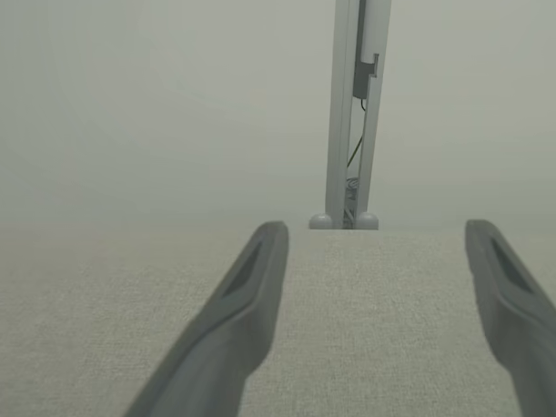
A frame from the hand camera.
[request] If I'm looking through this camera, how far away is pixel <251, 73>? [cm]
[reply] 65 centimeters
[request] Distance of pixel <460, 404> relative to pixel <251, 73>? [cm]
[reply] 53 centimeters
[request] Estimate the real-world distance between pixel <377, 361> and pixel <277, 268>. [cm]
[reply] 20 centimeters
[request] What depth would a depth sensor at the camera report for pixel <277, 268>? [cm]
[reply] 9 centimeters
